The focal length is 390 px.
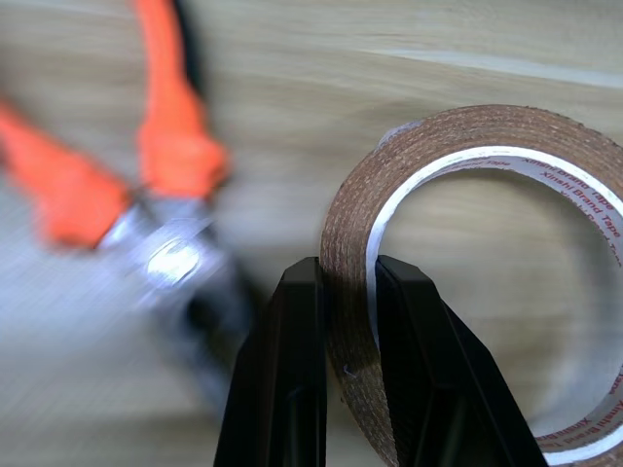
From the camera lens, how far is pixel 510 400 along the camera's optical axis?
6.0 cm

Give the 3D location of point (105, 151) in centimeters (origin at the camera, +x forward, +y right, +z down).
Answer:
(10.4, -5.6, -2.2)

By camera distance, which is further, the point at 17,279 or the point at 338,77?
the point at 338,77

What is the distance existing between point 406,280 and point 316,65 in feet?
0.273

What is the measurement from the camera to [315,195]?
0.116 m

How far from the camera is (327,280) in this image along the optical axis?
9.4cm

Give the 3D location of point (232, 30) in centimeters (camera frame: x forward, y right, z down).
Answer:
(12.3, -2.5, -6.5)

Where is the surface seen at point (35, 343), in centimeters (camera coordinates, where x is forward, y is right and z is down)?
(10.1, -7.4, 3.1)

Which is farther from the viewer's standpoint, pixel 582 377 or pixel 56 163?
pixel 582 377

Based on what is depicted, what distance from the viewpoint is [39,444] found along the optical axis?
3.91 inches

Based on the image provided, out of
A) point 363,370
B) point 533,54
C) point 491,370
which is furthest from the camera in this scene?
point 533,54

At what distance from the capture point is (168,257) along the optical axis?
0.098 meters

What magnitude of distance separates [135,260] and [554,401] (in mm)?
128

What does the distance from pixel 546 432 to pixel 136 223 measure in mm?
121

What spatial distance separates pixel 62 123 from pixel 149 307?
0.057 m

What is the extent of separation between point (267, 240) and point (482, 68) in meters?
0.104

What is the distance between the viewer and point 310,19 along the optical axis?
5.15 inches

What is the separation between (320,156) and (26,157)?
3.10 inches

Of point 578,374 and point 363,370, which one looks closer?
point 363,370

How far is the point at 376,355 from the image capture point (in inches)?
3.64

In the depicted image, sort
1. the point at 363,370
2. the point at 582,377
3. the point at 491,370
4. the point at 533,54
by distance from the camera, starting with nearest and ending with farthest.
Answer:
the point at 491,370 < the point at 363,370 < the point at 582,377 < the point at 533,54

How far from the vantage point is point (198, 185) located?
100mm

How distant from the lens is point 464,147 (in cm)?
10.3
